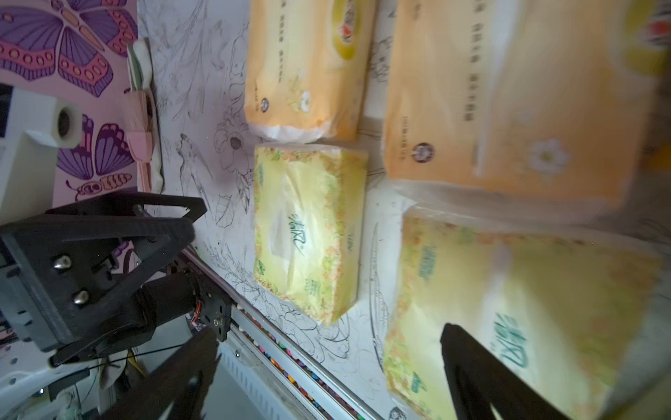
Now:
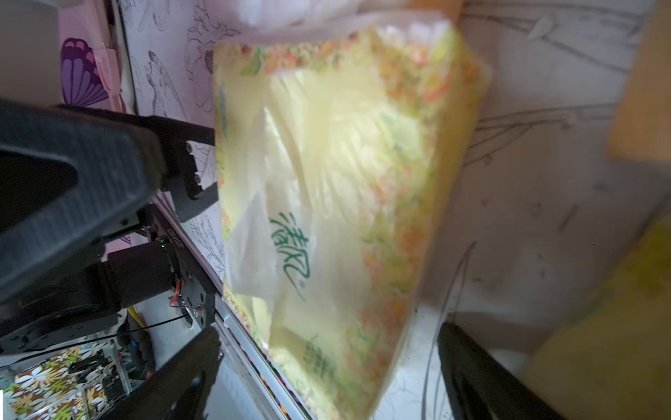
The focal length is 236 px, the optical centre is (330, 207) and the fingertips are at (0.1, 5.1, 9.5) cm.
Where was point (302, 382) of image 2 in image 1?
[305, 303]
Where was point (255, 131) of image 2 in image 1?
[280, 182]
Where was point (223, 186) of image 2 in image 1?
[258, 210]
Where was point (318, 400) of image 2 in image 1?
[313, 308]
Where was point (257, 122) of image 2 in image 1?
[281, 179]
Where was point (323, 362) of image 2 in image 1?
[314, 286]
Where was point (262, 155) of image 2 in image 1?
[283, 192]
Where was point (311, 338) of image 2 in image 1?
[307, 276]
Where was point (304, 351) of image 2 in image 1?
[305, 285]
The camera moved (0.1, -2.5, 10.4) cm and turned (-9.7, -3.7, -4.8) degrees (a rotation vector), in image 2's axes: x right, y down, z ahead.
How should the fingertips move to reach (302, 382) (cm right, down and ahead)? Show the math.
In image 1: (305, 303)
Lens distortion: small
Without the rotation = (305, 303) rotated by (9.7, 3.7, 4.8) degrees = (315, 257)
Shift in y = 257 − 382 = -125 px
Pixels from centre = 257 − 207 = 50 px
Depth = (focal length × move down − pixels from centre × move ahead) ÷ shift = (236 × (-2.5) − 50 × 10.4) ÷ (-125) = (-590 − 520) ÷ (-125) = -1110 ÷ (-125) = 8.9 cm
Right of the camera ≈ -1.0 cm
Down from the camera ≈ 6.2 cm
Offset = (right, down, depth) − fingertips = (-1.0, 6.2, 8.9) − (0.1, 5.1, 9.5) = (-1.1, 1.1, -0.6) cm
If I closed now, would that point be between the fingertips? yes
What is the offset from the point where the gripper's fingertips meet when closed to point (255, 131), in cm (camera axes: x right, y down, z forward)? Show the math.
In image 1: (280, 182)
Lens distortion: small
Without the rotation = (280, 182) rotated by (9.7, 3.7, 4.8) degrees = (298, 137)
Shift in x = 298 − 255 = 43 px
Pixels from centre = 298 − 330 = -32 px
Depth = (focal length × move right − pixels from centre × move ahead) ÷ shift = (236 × 0.1 − (-32) × 10.4) ÷ 43 = (23.6 − (-332.8)) ÷ 43 = 356.4 ÷ 43 = 8.3 cm
Right of the camera ≈ -2.6 cm
Down from the camera ≈ -2.5 cm
Offset = (right, down, depth) − fingertips = (-2.6, -2.5, 8.3) − (0.1, 5.1, 9.5) = (-2.7, -7.6, -1.2) cm
If I closed now, would that point be between the fingertips? no
